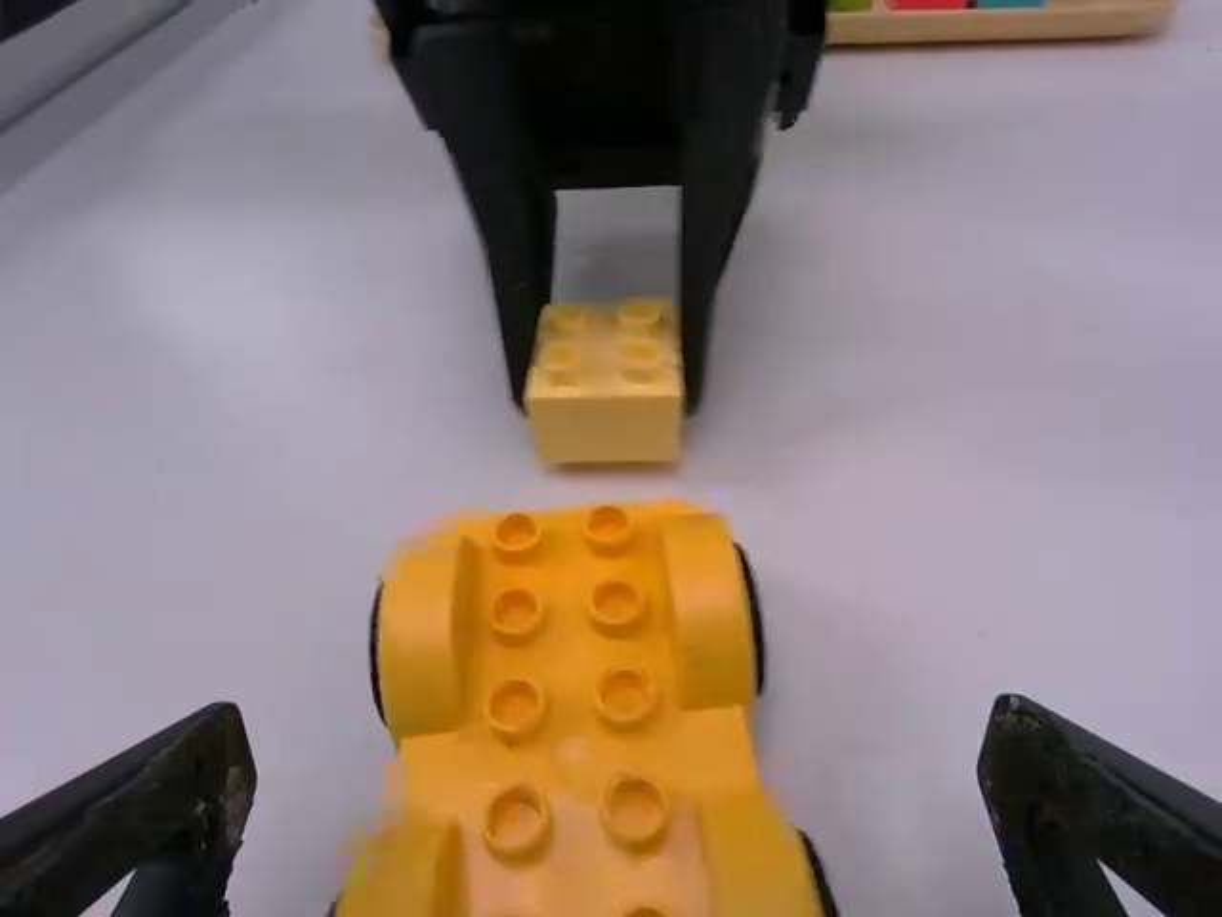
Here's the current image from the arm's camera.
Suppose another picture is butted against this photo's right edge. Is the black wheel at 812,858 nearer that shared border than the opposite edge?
Yes.
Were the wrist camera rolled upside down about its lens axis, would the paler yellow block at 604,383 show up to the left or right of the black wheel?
Right.
